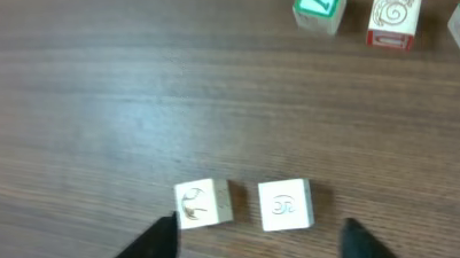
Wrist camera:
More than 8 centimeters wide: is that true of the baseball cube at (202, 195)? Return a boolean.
false
